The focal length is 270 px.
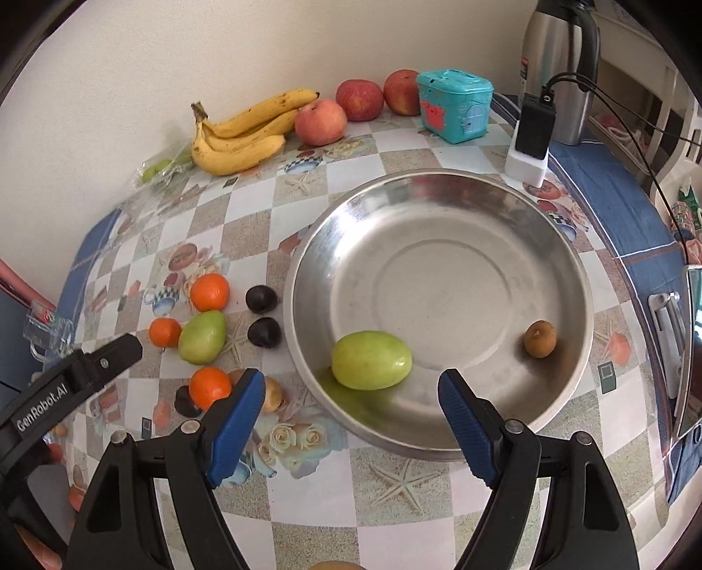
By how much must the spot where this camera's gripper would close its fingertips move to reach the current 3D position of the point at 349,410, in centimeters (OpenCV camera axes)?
(-0.1, 2.9, 2.5)

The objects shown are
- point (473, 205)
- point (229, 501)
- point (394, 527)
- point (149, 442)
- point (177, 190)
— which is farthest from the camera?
point (177, 190)

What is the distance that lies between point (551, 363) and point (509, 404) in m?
0.04

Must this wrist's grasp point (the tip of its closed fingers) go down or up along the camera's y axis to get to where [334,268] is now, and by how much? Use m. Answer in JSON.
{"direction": "up", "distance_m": 0.065}

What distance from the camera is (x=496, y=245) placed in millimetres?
210

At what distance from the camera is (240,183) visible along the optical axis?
1.073 ft

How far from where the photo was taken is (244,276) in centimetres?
25.4

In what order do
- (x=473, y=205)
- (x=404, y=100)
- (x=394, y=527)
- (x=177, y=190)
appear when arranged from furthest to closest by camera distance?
(x=177, y=190) > (x=404, y=100) > (x=473, y=205) > (x=394, y=527)

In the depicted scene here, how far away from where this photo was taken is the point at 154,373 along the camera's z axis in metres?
0.23

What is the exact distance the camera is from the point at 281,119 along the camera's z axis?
1.083 ft

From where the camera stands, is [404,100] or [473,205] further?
[404,100]

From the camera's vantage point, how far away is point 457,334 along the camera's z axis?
0.616 feet

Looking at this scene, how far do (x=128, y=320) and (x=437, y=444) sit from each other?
0.38m

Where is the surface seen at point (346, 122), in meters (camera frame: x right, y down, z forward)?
(-0.005, -0.246, 0.311)

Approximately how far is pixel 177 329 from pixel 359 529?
9.33 inches

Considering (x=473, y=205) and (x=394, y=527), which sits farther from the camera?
(x=473, y=205)

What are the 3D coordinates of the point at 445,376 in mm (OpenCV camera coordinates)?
(39, 31, 103)

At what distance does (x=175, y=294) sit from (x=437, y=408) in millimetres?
296

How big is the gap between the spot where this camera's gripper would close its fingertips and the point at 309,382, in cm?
4.5

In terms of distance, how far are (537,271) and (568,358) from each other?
0.08m

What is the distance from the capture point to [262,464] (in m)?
0.17

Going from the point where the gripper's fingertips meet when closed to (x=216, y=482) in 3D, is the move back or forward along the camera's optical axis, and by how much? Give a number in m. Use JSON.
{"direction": "back", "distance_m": 0.073}

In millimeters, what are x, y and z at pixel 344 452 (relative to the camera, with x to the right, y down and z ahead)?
(-4, 105, 167)

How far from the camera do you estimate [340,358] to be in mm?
165

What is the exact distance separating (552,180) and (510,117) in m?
0.17

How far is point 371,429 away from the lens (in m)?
0.14

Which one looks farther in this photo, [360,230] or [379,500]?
[360,230]
